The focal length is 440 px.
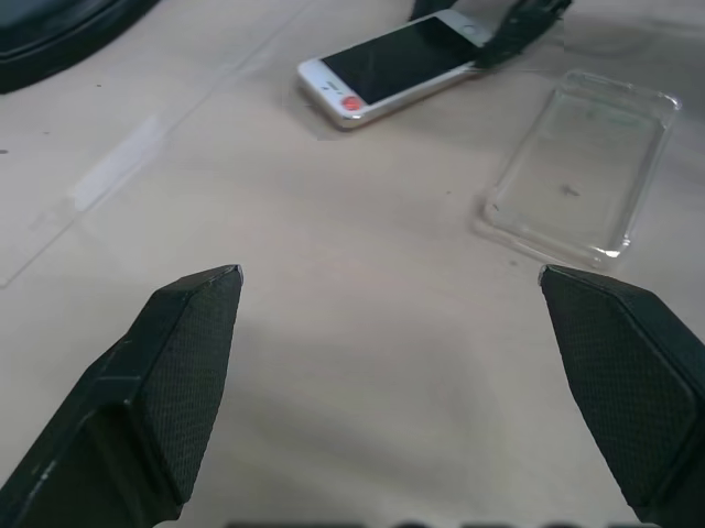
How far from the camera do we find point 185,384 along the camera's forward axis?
70 mm

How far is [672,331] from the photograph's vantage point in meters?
0.066

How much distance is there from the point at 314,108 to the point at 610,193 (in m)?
0.161

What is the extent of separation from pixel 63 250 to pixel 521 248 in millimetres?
207

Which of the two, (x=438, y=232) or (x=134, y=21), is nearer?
(x=438, y=232)

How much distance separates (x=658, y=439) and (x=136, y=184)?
234 mm

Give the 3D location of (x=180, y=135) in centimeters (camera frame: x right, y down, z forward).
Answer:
(-9.7, -7.2, 24.3)

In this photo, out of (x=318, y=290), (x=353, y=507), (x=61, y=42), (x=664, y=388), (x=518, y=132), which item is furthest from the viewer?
(x=61, y=42)

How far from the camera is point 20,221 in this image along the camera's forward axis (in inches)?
8.32

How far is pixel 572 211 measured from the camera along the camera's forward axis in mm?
194

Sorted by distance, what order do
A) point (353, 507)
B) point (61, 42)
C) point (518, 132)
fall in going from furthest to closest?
point (61, 42) > point (518, 132) > point (353, 507)

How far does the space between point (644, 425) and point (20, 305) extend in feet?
0.722

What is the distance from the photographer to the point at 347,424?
133mm

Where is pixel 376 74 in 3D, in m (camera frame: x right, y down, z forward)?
(0.013, -0.110, 0.249)

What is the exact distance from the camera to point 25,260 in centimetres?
19.7

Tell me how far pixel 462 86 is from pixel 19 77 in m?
0.271

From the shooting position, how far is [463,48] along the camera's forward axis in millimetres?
256

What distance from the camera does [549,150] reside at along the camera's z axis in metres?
0.218

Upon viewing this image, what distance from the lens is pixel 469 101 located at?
24.4cm

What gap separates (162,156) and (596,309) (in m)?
0.225

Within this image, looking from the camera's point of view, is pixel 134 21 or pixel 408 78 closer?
pixel 408 78

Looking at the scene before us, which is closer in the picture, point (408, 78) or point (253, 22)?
point (408, 78)

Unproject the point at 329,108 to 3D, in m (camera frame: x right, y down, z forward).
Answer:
(-0.013, -0.086, 0.239)
